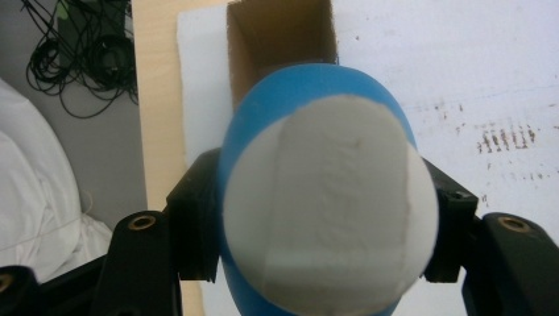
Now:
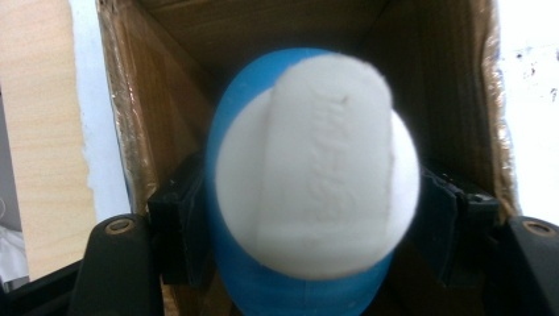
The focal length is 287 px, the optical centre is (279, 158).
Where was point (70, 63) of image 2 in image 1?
[179, 109]
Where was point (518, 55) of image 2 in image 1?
[436, 107]
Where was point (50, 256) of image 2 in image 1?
hidden
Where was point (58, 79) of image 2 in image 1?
[172, 117]
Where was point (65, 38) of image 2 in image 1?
[177, 95]
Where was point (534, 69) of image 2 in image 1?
[446, 115]
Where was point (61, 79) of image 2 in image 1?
[173, 117]
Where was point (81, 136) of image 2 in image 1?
[183, 149]
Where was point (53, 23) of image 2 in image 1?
[171, 86]
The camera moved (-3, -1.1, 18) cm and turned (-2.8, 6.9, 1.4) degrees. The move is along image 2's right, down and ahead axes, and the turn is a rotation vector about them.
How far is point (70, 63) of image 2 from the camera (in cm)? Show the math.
In image 1: (179, 109)
Lens distortion: small
Without the rotation = (179, 109) rotated by (2.8, -6.9, -1.4) degrees = (136, 95)
Disparity in x = 136 − 70 = 66 px
Pixels from centre = 136 − 279 = -143 px
Depth = (focal length × move right − pixels from centre × move ahead) / disparity = (287 × (-3) − (-143) × 18) / 66 = (-861 − (-2574)) / 66 = 1713 / 66 = 26.0 cm
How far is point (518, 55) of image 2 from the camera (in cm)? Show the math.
In image 1: (436, 107)
Lens distortion: small
Without the rotation = (436, 107) rotated by (2.8, -6.9, -1.4) degrees = (394, 92)
Disparity in x = 394 − 518 = -124 px
Pixels from centre = 394 − 279 = 115 px
Depth = (focal length × move right − pixels from centre × move ahead) / disparity = (287 × (-3) − 115 × 18) / (-124) = (-861 − 2070) / (-124) = -2931 / (-124) = 23.6 cm
